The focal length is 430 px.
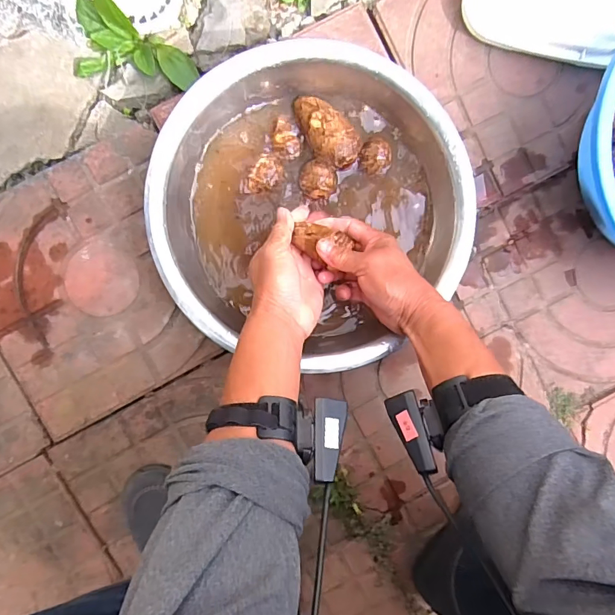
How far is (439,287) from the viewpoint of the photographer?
18.74 inches

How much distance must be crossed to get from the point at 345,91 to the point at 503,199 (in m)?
0.249

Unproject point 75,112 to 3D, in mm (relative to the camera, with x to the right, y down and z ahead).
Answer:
(-275, -232, 510)

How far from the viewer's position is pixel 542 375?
58.7 cm

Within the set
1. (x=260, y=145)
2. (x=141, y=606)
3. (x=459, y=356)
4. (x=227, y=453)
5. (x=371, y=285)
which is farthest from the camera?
(x=260, y=145)

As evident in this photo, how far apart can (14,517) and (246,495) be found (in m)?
0.430

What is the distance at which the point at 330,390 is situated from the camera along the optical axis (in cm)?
54.9

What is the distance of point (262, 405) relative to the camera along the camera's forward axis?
338 mm

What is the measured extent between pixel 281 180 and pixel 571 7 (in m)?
0.492

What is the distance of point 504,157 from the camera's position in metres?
0.557

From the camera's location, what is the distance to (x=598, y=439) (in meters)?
0.582

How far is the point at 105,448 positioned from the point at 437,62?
0.639 m

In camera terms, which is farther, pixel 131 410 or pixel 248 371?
pixel 131 410

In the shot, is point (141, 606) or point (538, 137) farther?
point (538, 137)

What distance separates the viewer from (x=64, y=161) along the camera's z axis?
517 mm

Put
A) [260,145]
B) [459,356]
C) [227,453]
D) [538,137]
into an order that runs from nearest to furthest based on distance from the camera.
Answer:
[227,453] → [459,356] → [260,145] → [538,137]

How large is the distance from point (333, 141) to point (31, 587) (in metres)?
0.657

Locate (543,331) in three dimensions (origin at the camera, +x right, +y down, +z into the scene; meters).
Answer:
(0.320, 0.033, 0.581)

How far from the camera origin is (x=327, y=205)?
50.1cm

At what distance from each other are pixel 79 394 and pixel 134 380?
6.8 cm

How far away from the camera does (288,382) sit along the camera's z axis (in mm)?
368

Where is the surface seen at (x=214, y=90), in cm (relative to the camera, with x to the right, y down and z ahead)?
(-9.6, -22.3, 44.1)

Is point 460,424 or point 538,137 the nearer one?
point 460,424
